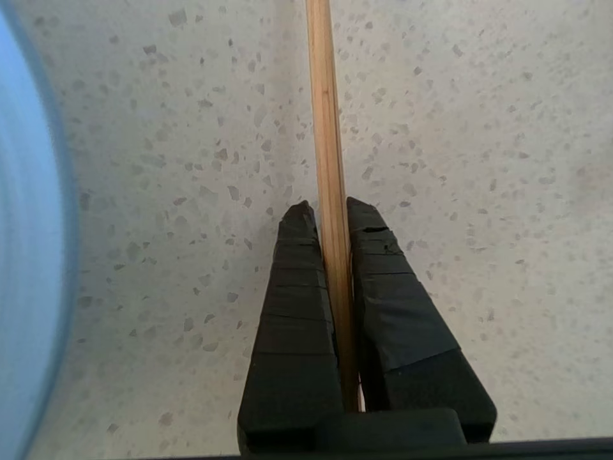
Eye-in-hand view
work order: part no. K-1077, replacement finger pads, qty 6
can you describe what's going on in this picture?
a black gripper with tape-wrapped fingers is holding a thin wooden stick over a pale surface with grey flecks. the curved edge of something light blue shows on the left.
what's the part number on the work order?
it's K-1077
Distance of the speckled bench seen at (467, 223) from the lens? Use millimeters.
159
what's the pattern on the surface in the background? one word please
speckled
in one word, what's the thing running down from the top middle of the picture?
stick
